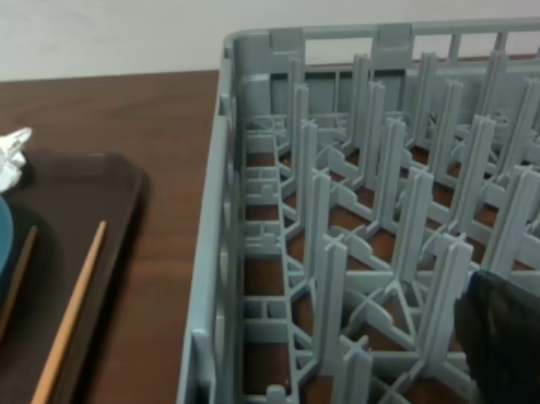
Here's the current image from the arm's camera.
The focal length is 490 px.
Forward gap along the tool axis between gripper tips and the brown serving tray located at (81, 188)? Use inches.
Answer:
11.2
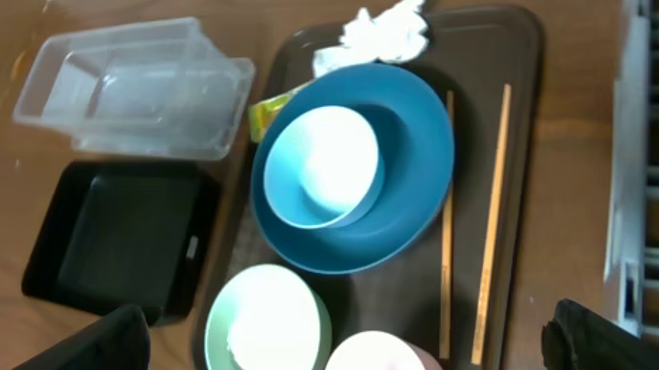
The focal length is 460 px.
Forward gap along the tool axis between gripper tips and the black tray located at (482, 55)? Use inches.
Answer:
14.8
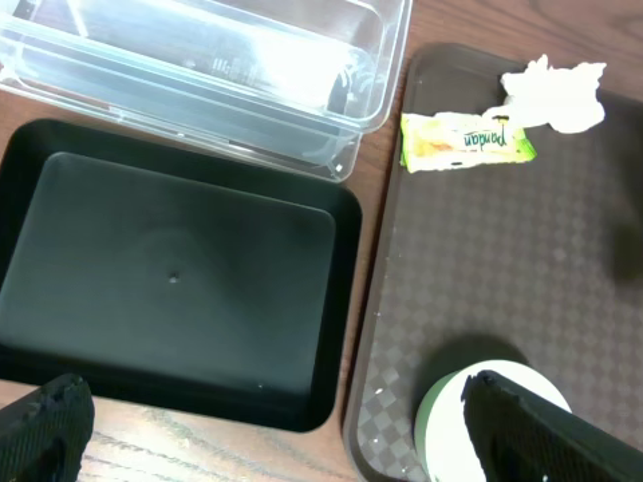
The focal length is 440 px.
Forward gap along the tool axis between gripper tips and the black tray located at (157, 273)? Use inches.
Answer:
8.9
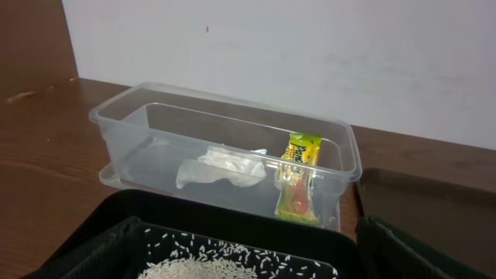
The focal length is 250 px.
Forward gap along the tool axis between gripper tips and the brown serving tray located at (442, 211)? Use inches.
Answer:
8.5
